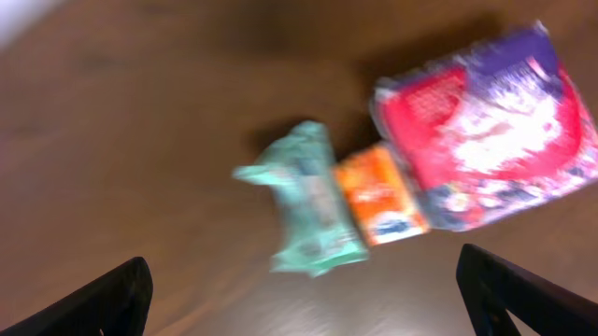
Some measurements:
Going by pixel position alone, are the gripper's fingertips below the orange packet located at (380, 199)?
yep
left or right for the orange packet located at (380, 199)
right
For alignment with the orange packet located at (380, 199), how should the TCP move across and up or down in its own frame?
right: 6.8 cm, down: 5.5 cm
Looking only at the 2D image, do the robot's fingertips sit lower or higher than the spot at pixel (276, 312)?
higher
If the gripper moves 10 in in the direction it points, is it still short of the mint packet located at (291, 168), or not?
nope
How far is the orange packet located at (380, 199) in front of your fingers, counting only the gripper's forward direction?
14.2 cm
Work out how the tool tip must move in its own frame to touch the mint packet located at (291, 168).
left: 0.5 cm, down: 3.4 cm, forward: 15.6 cm
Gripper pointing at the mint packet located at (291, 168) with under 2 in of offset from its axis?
yep
